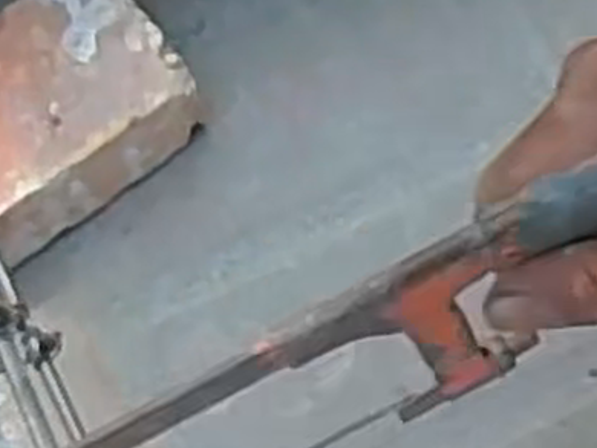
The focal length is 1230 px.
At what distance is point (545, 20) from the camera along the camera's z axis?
547mm

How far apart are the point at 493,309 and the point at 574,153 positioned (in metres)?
0.048

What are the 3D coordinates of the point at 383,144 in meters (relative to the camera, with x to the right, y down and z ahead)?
(0.037, -0.035, 0.539)

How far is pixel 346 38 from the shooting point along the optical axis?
552 millimetres

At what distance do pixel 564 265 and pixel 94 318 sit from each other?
0.817 ft

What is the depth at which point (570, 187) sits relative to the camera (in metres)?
0.303

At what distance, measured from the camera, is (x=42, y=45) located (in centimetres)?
51.7

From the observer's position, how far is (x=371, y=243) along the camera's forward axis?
0.521m

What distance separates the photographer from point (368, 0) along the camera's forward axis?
557 mm

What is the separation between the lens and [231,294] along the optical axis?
1.702ft

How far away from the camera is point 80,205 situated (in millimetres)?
523

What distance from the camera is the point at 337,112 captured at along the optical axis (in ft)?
1.786

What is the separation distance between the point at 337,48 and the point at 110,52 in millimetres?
101

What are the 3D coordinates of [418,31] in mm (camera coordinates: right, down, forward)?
(54, -85, 552)

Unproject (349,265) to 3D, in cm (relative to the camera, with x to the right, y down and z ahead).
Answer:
(2.2, 1.7, 51.8)

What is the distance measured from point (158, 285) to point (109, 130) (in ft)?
0.223

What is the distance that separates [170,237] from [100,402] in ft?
0.253

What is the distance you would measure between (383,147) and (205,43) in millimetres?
90
